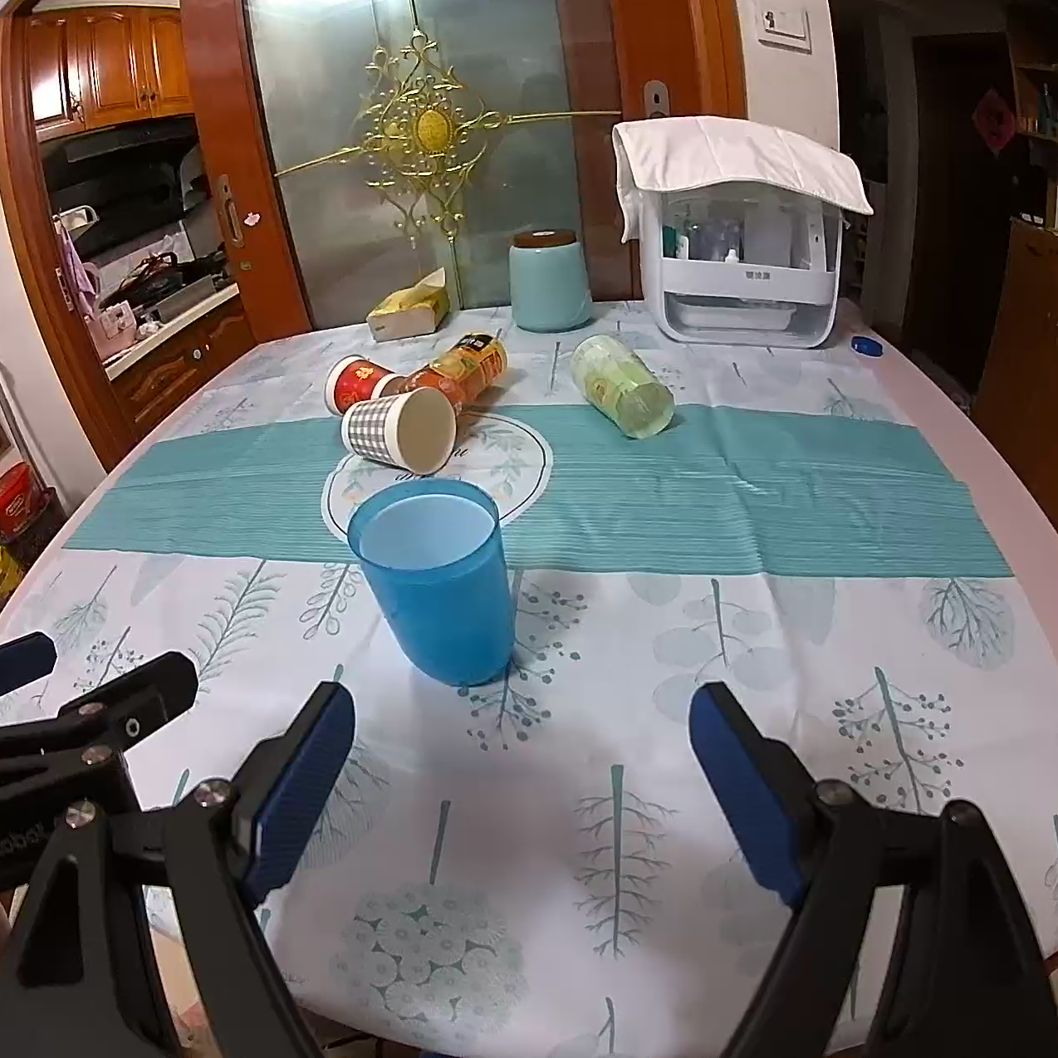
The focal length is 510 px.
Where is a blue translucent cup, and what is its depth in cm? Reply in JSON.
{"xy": [425, 538], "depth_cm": 22.6}
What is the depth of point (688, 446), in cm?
41.8
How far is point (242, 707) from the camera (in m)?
0.272
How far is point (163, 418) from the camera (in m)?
1.305
